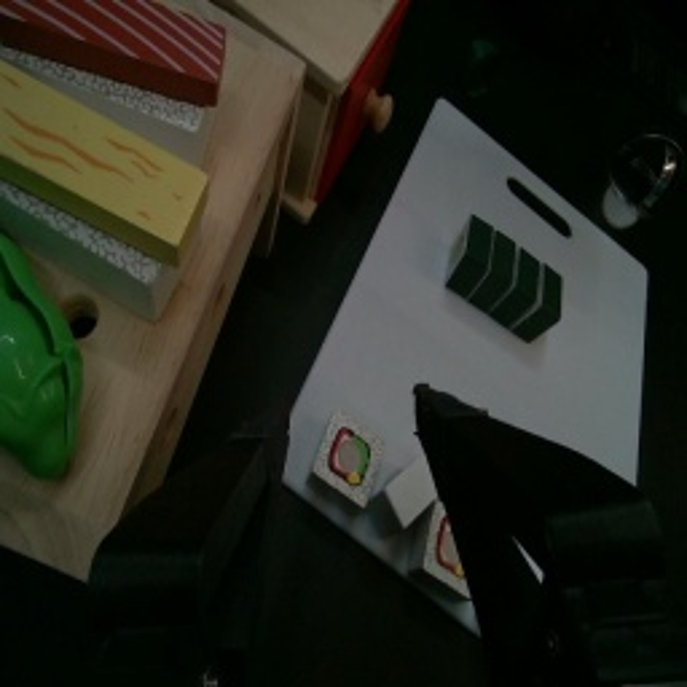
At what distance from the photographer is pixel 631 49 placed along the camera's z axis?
1.939 ft

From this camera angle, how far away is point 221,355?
28.5 cm

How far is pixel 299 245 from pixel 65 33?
200 millimetres

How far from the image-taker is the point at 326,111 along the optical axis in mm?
274

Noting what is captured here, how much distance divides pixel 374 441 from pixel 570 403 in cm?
19.2

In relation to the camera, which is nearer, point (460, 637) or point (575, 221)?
point (460, 637)

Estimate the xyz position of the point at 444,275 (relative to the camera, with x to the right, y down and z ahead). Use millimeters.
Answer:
(86, -46, 362)

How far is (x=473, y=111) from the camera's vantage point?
0.452 m

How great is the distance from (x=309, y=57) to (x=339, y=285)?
0.410ft

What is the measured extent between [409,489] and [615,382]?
0.255 m

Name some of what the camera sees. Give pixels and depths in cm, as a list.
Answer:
- white board [535,352]: 36.4 cm

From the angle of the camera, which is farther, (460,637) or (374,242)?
(374,242)

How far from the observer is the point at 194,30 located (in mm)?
158

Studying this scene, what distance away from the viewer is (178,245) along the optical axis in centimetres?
12.9

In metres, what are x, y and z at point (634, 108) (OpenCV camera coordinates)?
(0.386, -0.237, 0.554)

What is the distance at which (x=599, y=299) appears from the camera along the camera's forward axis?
41.1 centimetres

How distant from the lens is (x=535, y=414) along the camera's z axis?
342 mm

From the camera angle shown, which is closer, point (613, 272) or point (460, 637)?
point (460, 637)
